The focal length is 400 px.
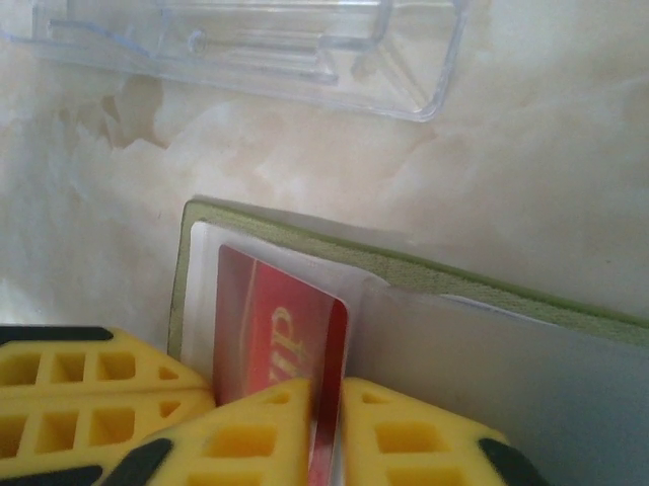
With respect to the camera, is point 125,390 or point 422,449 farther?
point 125,390

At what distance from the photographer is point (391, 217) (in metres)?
0.094

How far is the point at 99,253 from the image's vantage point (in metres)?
0.168

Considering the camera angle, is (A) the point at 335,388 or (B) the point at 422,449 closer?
(B) the point at 422,449

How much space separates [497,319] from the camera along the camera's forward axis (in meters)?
0.081

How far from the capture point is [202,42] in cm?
12.4

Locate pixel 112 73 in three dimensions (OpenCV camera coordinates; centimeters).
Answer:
(-8.2, -6.7, 15.3)

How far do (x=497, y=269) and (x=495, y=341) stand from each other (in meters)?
0.015

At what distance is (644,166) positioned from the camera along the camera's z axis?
0.222ft

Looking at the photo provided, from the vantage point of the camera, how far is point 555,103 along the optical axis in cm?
7.4

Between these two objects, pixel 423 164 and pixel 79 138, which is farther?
pixel 79 138

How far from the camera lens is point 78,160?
0.172 metres

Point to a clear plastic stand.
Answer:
(254, 41)

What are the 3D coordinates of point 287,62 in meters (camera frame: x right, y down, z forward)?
(-0.010, -0.050, 0.107)

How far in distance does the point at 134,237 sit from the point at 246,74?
3.10 inches

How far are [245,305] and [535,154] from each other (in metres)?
0.082

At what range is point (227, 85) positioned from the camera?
0.393 feet

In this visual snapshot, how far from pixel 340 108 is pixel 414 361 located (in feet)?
0.208
